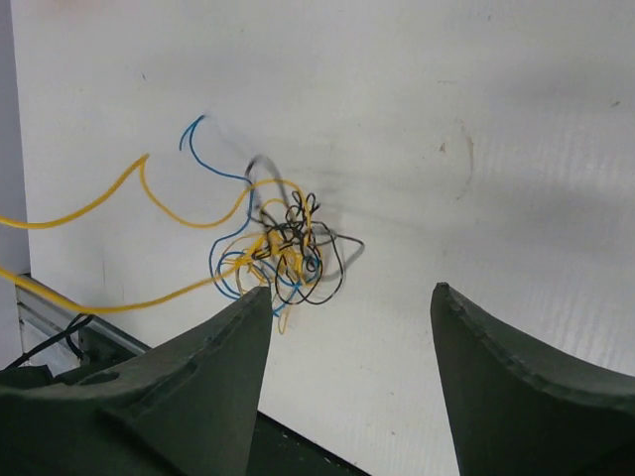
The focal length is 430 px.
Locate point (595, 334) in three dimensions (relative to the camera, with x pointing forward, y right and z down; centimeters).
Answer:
(20.1, 13.9, 4.8)

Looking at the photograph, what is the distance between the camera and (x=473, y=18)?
22.1cm

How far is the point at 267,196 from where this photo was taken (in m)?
0.331

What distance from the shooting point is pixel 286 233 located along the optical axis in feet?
1.053

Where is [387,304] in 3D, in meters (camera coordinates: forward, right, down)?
(0.276, 0.046, 0.044)

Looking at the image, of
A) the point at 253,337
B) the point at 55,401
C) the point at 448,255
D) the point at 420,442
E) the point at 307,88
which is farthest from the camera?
the point at 307,88

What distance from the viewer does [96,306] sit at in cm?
53.2

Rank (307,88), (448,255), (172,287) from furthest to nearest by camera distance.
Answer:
(172,287) > (307,88) > (448,255)

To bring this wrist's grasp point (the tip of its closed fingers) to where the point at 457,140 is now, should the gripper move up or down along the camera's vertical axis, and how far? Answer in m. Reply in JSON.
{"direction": "up", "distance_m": 0.074}

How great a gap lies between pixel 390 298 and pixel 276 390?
0.465 feet

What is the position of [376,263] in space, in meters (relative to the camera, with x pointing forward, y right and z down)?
(0.278, 0.039, 0.017)

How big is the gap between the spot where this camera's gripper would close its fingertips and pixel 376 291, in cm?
13.5

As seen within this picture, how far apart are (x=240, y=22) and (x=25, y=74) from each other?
39.8cm

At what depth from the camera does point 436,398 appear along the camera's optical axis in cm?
26.2

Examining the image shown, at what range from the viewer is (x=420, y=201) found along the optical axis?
0.831ft

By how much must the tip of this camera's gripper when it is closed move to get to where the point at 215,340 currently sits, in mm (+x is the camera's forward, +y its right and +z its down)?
(-53, -34, 3)

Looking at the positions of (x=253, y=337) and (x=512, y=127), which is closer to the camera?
(x=253, y=337)

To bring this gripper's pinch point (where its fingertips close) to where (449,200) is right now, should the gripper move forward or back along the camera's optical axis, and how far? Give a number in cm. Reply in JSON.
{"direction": "forward", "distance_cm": 9.3}

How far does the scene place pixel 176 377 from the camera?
0.076 metres

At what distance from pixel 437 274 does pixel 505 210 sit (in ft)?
0.181

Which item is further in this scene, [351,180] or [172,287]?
[172,287]

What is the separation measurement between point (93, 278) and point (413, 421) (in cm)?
41.8

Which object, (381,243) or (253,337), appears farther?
(381,243)

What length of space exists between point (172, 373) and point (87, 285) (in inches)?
20.73

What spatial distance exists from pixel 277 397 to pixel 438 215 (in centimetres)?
20.7

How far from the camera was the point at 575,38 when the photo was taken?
0.631ft

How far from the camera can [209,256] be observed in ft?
1.261
